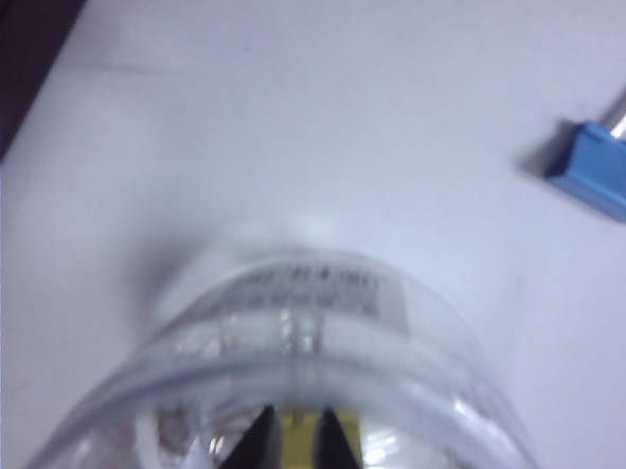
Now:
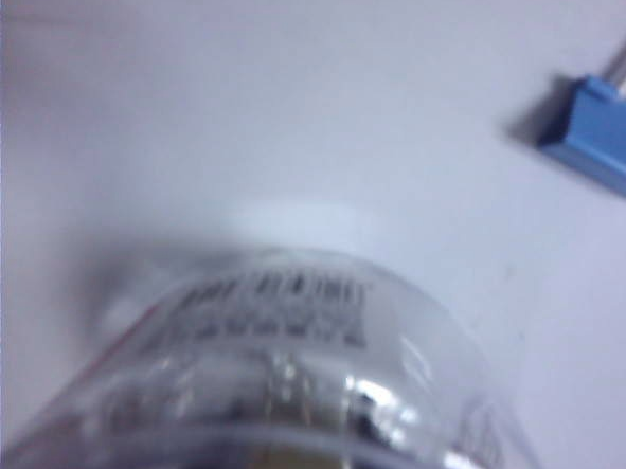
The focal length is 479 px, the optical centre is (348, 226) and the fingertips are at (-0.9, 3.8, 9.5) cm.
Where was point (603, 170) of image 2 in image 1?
[600, 199]
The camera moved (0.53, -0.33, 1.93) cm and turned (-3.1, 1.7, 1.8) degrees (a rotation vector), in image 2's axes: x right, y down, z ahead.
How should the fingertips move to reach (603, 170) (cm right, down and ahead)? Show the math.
Match in image 1: (600, 199)
Lens distortion: small
With the camera's turn undone = (600, 199) rotated by (3.1, -1.7, -1.8) degrees = (582, 166)
Disparity in x = 582 - 603 = -21 px
Pixels from centre = 582 - 348 = 234 px
Depth = (focal length × move right - pixels from centre × move ahead) / disparity = (479 × 0.53 - 234 × 1.93) / (-21) = (253.87 - 451.62) / (-21) = -197.75 / (-21) = 9.4 cm
Right of the camera = (x - centre x) × depth / focal length = (603 - 348) × 9.4 / 479 = 5.0 cm
Down from the camera = (y - centre y) × depth / focal length = (170 - 226) × 9.4 / 479 = -1.1 cm
Offset = (right, down, depth) - fingertips = (5.0, -1.1, 9.4) - (-0.9, 3.8, 9.5) = (5.9, -4.9, -0.1) cm
Between the fingers? no
